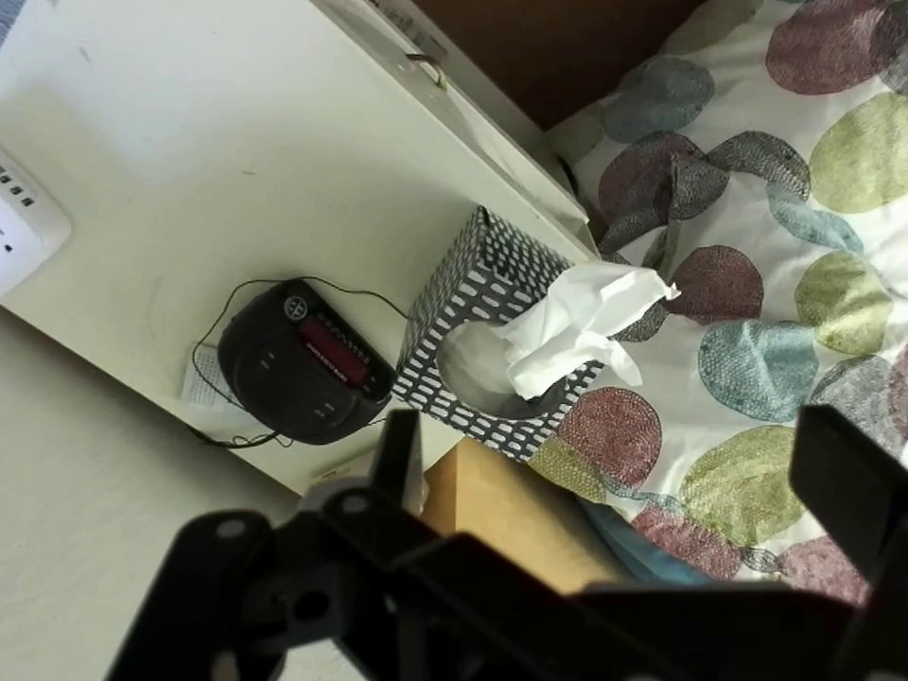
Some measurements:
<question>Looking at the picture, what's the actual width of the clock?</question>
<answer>136 mm.</answer>
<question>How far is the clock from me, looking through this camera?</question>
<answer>554 mm.</answer>
